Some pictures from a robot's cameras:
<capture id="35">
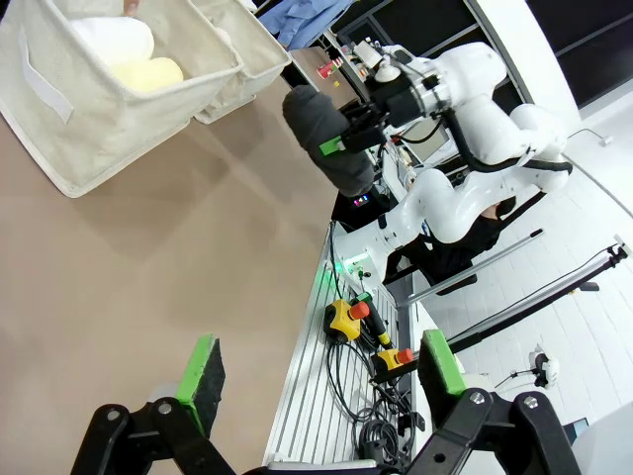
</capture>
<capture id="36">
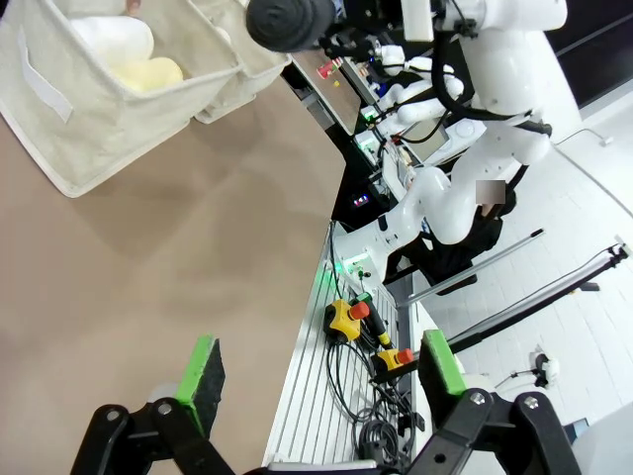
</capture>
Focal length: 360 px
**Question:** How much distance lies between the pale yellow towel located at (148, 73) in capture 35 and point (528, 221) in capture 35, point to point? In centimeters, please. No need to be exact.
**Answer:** 331

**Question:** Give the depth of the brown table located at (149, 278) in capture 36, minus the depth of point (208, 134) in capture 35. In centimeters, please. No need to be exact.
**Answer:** -22

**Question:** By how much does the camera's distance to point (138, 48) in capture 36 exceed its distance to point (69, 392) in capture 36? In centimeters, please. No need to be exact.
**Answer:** 18

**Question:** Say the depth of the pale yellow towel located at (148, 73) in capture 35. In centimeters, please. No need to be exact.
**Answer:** 38

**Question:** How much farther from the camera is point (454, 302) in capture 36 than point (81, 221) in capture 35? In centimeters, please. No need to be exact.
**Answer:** 252

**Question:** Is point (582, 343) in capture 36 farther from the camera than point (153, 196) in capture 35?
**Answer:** yes

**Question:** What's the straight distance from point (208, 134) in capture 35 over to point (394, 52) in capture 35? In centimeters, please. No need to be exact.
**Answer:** 33

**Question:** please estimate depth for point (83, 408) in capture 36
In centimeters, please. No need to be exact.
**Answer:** 22

